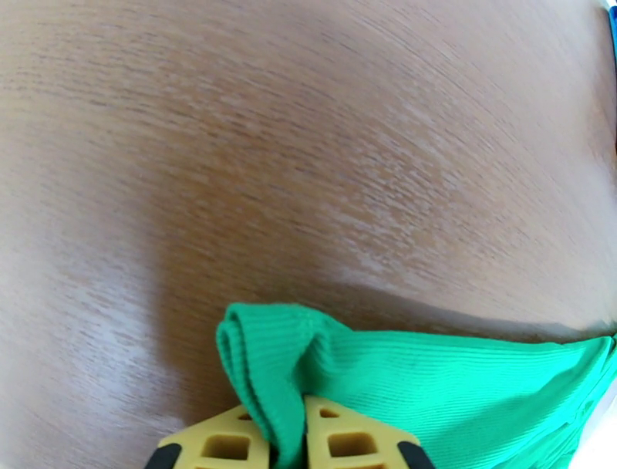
Judging by eye, the spot at column 472, row 62 is 76mm from the camera.
The estimated depth of the spot at column 153, row 128 from the camera is 65mm.
Along the camera's viewing axis, the spot at column 186, row 367 is 81mm out.
Between the spot at column 409, row 415 and the spot at column 360, row 182, the more distant from the lens is the spot at column 409, row 415.
The spot at column 229, row 345 lies at roughly 70mm from the camera.
